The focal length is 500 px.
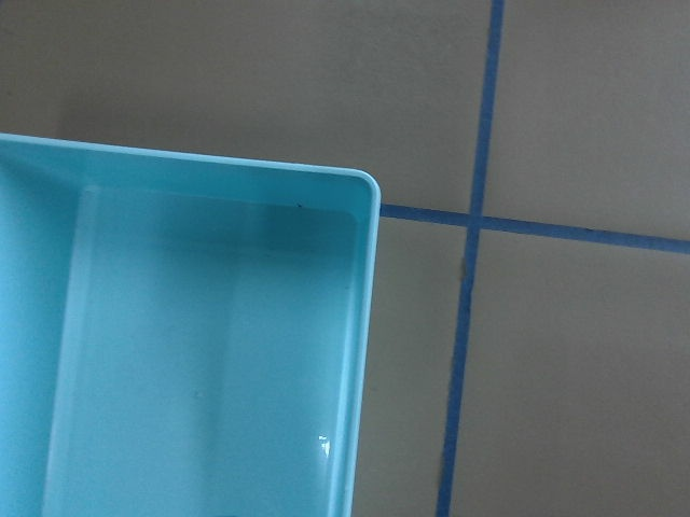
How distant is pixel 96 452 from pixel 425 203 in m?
0.325

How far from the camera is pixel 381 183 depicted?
400 millimetres

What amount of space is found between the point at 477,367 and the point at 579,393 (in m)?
0.081

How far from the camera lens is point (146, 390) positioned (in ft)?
1.282

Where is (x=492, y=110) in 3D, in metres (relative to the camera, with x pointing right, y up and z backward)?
(0.117, 0.118, -0.401)

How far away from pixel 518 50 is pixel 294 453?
0.367m

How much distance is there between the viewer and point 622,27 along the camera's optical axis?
40.2cm

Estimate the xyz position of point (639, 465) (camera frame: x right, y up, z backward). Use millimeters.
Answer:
(226, -161, -382)

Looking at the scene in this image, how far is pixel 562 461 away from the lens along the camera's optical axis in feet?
1.260

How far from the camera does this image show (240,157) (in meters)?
0.404

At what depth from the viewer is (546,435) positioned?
385mm

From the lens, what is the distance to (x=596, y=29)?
0.402 meters

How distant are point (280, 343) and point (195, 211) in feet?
0.410

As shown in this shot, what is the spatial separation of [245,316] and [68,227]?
0.153 meters

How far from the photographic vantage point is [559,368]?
15.28 inches

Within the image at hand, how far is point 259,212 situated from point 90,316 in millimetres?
157

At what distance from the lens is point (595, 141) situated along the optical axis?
397 millimetres

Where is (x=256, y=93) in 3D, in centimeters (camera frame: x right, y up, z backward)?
(-7.4, 13.4, -40.6)
